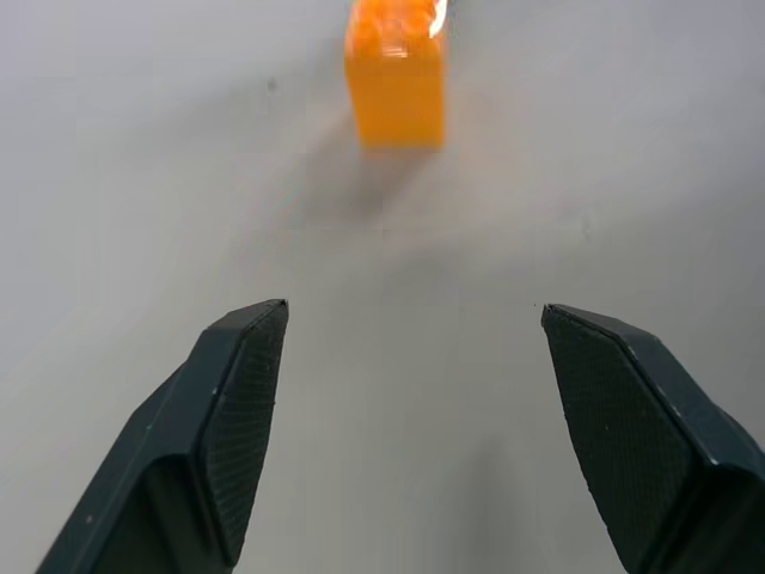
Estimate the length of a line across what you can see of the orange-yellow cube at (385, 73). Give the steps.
Actual span ≈ 3.4 cm
Opposite edges: (344, 73), (443, 74)
Span in pixels = √((443 - 344)² + (74 - 73)²) = 99 px
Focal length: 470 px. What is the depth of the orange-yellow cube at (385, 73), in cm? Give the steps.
Depth = focal length × actual span / span in pixels = 470 × 3.4 / 99 = 16.1 cm
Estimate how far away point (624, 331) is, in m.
0.076
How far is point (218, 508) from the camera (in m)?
0.062
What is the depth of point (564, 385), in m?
0.094
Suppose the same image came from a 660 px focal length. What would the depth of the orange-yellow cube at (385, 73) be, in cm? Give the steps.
Depth = focal length × actual span / span in pixels = 660 × 3.4 / 99 = 22.7 cm
